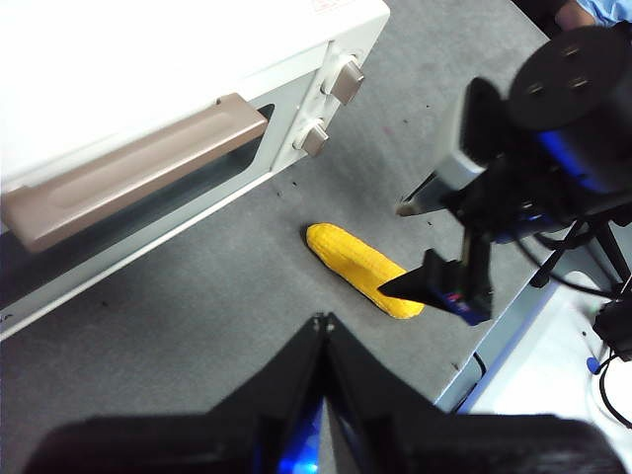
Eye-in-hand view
L/R offset from the jaws to the corn at (x=360, y=270): 35 millimetres right
the oven at (x=149, y=89) forward distance from tips along the approach axis: 128 millimetres
the oven at (x=149, y=89) sideways distance from gripper: 87 millimetres left
TCP approach offset of the corn at (x=360, y=270): 286 millimetres
the oven at (x=149, y=89) vert. offset from the gripper axis, wrist cam: 62 millimetres up
